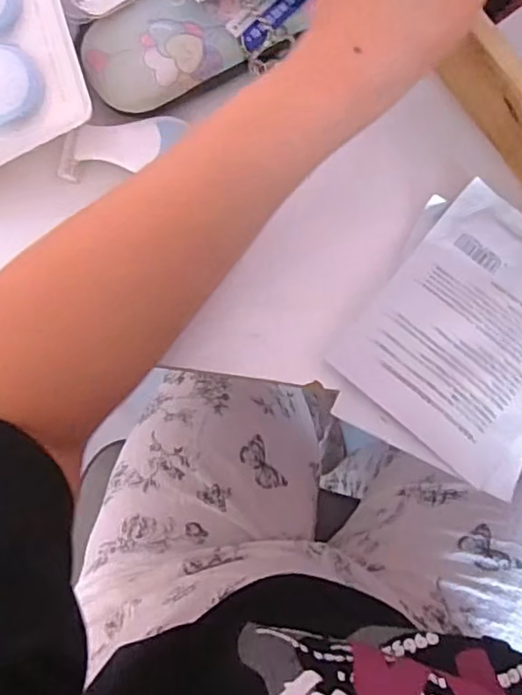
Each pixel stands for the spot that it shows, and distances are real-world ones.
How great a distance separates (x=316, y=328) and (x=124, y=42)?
18.1 cm

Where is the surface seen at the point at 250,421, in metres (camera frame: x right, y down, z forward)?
(-0.010, 0.066, 0.538)

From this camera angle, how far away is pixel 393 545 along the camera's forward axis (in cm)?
52.9

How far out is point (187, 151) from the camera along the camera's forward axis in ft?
0.77

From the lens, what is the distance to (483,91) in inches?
11.17

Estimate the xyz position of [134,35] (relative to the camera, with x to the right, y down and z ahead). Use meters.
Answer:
(-0.067, -0.164, 0.284)

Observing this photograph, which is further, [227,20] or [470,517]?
[470,517]

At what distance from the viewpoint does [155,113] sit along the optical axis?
30.0 centimetres

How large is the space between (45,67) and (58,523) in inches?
8.13

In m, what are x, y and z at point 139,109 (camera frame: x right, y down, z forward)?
(-0.065, -0.128, 0.294)

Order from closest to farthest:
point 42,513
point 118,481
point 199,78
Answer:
1. point 42,513
2. point 199,78
3. point 118,481

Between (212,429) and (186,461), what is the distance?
0.04 meters

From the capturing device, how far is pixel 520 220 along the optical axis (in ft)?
1.00

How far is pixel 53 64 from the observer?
0.26m

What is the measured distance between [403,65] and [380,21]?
0.02m

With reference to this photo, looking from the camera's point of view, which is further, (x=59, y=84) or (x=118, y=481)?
(x=118, y=481)

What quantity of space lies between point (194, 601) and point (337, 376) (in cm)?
21.1

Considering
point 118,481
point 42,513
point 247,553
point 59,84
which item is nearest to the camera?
point 42,513

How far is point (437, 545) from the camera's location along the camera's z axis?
0.52m

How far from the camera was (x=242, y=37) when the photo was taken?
11.21 inches

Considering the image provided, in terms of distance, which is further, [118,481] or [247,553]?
[118,481]

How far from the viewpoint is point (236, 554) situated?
46.9 centimetres

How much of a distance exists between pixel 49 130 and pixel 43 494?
0.16 metres
